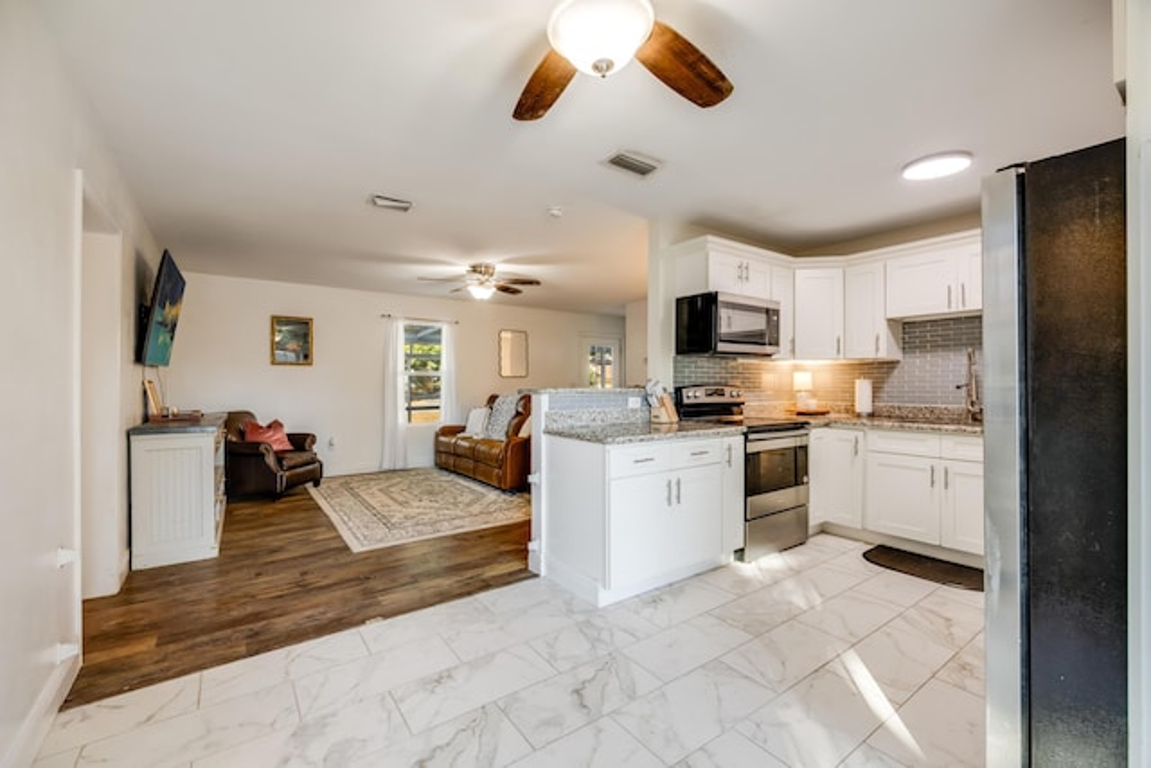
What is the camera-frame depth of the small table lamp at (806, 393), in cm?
446.1
